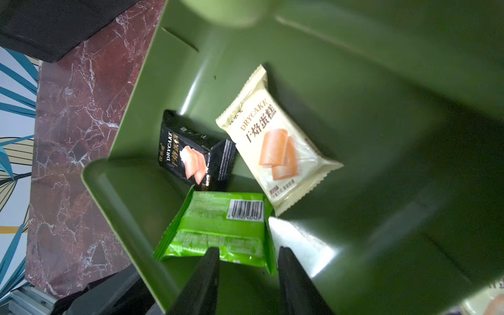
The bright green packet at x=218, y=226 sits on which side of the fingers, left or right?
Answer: left
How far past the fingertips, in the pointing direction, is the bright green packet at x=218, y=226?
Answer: 2.3cm
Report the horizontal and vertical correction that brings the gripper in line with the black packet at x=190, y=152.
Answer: left: 4.8cm; up: 2.4cm
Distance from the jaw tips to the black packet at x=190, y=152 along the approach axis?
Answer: 6.8cm
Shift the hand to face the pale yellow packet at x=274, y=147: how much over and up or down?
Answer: right: 1.7cm; up: 3.8cm
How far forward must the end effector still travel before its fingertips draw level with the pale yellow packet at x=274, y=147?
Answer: 4.7cm
